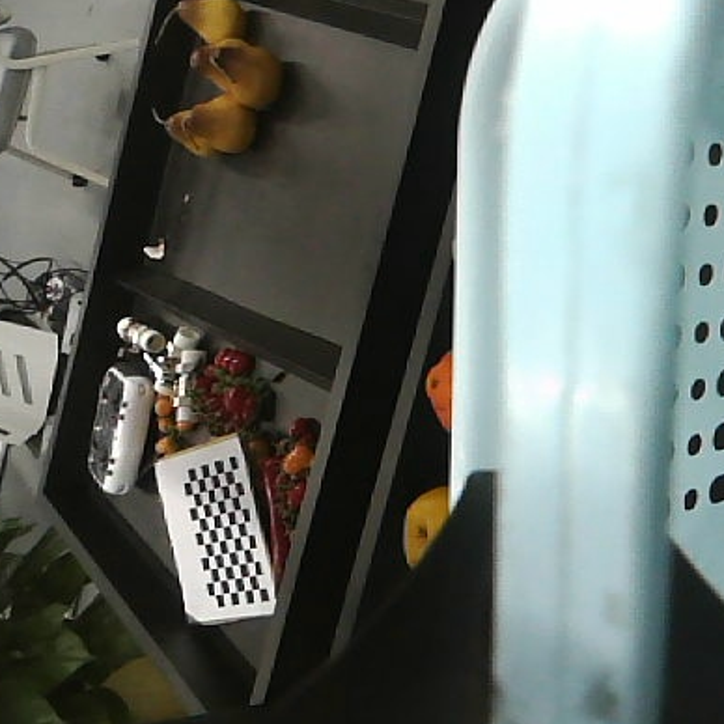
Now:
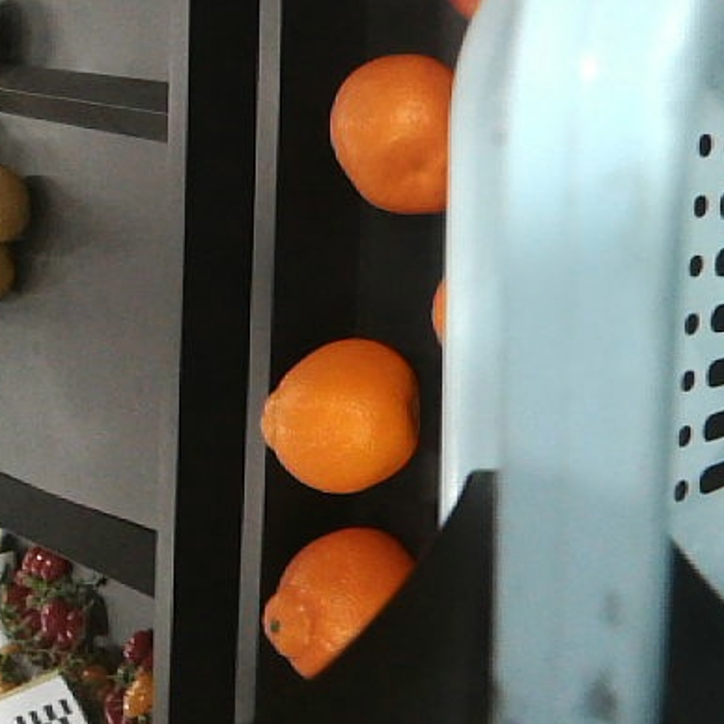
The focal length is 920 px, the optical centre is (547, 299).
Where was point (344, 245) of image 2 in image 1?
hidden
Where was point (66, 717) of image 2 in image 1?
[232, 471]
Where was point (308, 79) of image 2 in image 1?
hidden
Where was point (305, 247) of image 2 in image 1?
hidden
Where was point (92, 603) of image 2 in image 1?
[266, 394]
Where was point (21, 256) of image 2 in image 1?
[265, 123]
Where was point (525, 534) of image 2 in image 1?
moved
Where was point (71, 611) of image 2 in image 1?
[249, 397]
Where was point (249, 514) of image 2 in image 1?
[428, 311]
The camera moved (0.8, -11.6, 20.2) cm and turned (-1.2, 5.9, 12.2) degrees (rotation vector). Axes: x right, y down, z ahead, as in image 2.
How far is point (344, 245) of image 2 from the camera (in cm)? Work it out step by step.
Same point in image 1: hidden, so can't triangulate
Depth ≈ 62.2 cm
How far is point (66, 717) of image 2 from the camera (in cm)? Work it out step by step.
Same point in image 1: (232, 471)
Lens distortion: small
With the camera's turn undone = (232, 471) rotated by (1.2, -5.9, -12.2) degrees = (168, 533)
Shift in y = 533 - 717 = -184 px
Pixels from centre = 533 - 299 = 234 px
Depth = (focal length · move down - pixels from centre · move ahead) / shift = (920 · (-11.6) - 234 · 20.2) / (-184) = (-10672 - 4726.8) / (-184) = -15398.8 / (-184) = 83.7 cm
